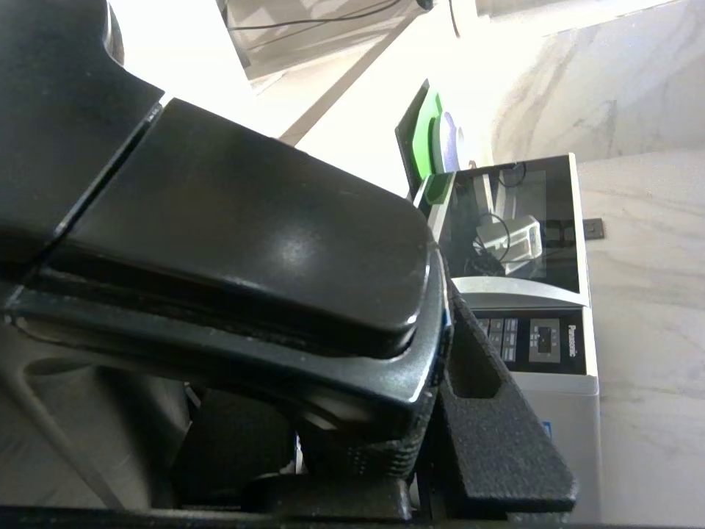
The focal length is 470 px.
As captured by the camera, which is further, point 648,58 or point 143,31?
point 648,58

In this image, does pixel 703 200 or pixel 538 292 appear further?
pixel 703 200

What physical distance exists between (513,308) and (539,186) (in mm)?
271

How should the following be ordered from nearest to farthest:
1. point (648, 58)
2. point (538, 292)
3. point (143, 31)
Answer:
point (143, 31), point (538, 292), point (648, 58)

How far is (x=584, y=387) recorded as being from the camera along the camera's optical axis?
1.647 feet

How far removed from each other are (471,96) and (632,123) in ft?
1.466

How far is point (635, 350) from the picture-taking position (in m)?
0.915

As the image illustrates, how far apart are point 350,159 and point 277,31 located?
0.977 meters

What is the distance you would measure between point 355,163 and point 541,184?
11.75 inches

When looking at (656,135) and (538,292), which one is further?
(656,135)

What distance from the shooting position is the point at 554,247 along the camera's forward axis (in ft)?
2.135

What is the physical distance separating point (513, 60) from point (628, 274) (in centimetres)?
68.2

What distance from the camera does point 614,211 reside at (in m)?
1.266

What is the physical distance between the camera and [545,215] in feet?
2.331

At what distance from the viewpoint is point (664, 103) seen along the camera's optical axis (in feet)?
4.387

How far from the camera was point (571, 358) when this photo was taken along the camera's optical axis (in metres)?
0.518

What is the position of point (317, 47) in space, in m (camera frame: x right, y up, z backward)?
(-0.107, 0.650, -1.412)

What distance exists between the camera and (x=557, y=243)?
65.7cm

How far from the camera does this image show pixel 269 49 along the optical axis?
1470mm

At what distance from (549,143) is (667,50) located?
13.83 inches

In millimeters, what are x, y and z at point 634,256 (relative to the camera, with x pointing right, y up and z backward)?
(633, 19, -1113)

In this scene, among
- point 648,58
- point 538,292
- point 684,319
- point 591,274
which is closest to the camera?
point 538,292

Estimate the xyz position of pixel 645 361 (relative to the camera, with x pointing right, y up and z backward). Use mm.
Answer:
(525, -174, -891)
